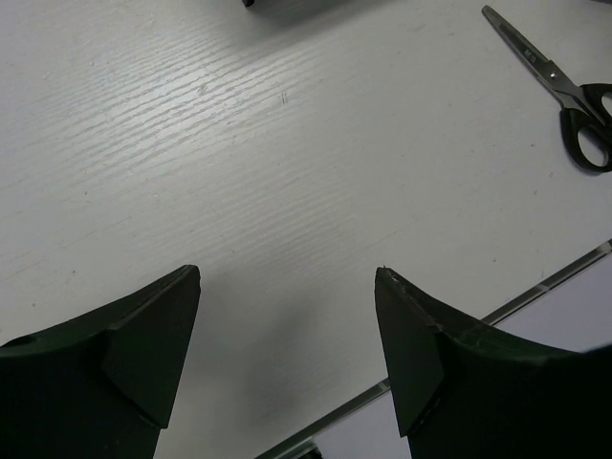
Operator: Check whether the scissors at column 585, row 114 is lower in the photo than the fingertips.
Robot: No.
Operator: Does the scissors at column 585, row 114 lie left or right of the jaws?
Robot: Compared with the jaws, the scissors at column 585, row 114 is off to the right.
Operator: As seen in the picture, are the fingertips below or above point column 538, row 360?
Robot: The fingertips appear above point column 538, row 360 in the picture.
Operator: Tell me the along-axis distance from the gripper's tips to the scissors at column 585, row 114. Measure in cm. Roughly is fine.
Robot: Moving straight along its axis, the tool tip reaches the level of the scissors at column 585, row 114 after 16 cm.
